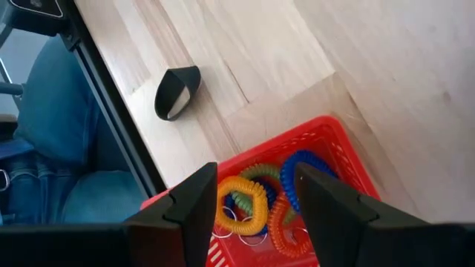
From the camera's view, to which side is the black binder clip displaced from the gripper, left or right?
Left
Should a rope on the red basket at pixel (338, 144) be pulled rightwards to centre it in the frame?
No
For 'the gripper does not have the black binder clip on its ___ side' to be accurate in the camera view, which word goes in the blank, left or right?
Right
